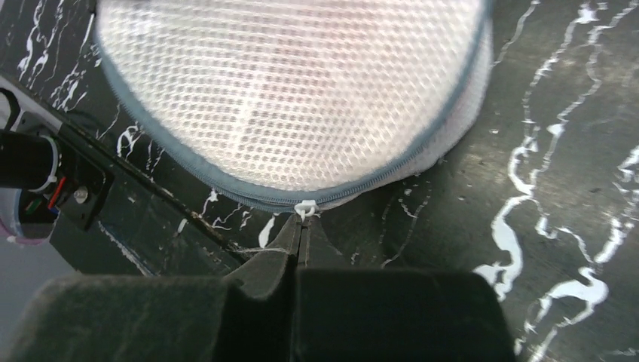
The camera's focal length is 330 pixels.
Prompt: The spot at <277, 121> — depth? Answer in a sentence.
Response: The camera is 142 millimetres from the spot at <277, 121>.

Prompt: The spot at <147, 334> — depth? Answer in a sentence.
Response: The camera is 30 millimetres from the spot at <147, 334>.

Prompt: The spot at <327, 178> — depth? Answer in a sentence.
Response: The camera is 142 millimetres from the spot at <327, 178>.

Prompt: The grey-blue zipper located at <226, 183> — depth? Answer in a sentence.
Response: The camera is 147 millimetres from the grey-blue zipper located at <226, 183>.

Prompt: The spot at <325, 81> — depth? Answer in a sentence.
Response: The camera is 138 millimetres from the spot at <325, 81>.

